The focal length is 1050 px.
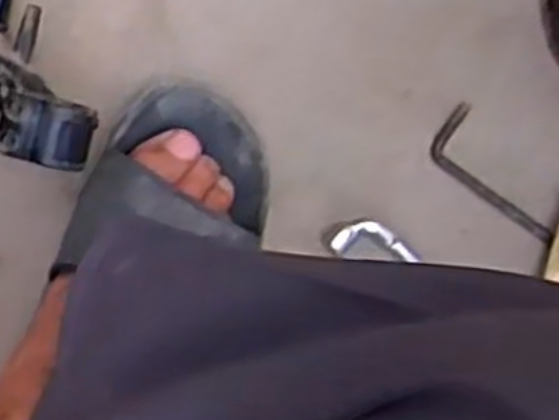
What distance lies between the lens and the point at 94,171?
0.592m

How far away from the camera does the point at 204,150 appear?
0.608 metres

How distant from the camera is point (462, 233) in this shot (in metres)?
0.653

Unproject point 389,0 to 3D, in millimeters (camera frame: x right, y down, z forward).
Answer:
(60, -121, 626)

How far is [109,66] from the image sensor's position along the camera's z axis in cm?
58.9

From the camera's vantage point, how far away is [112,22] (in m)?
0.592

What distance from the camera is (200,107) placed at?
1.941 feet

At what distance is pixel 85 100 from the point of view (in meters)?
0.583

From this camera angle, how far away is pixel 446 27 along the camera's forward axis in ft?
2.089

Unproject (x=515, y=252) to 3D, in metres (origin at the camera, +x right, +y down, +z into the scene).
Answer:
(0.134, 0.024, 0.662)

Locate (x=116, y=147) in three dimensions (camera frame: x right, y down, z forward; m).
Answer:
(-0.092, -0.035, 0.586)

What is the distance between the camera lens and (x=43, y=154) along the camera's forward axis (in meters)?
0.521
